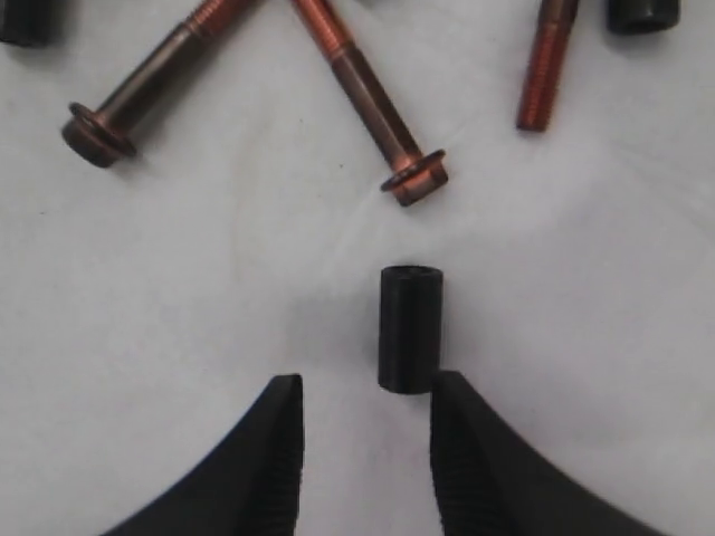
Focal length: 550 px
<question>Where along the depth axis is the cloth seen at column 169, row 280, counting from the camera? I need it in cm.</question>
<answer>~16.5 centimeters.</answer>
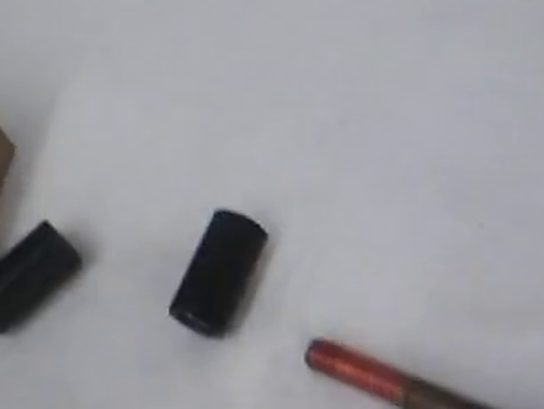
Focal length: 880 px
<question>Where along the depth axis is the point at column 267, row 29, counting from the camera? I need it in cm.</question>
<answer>~27.1 centimeters.</answer>
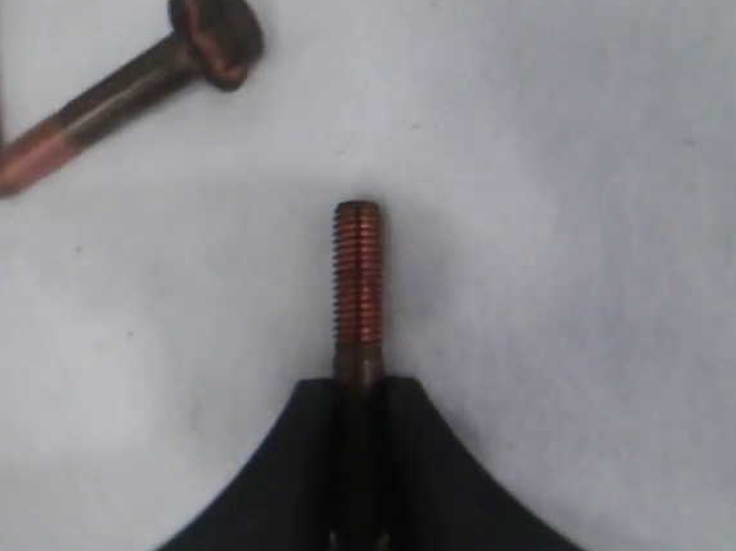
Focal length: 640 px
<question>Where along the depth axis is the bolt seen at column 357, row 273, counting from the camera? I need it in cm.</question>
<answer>~11.0 centimeters.</answer>
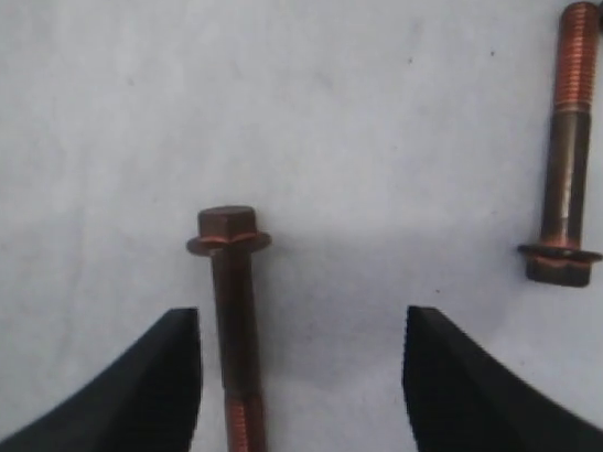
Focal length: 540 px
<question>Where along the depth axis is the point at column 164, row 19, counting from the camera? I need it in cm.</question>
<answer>~13.4 centimeters.</answer>
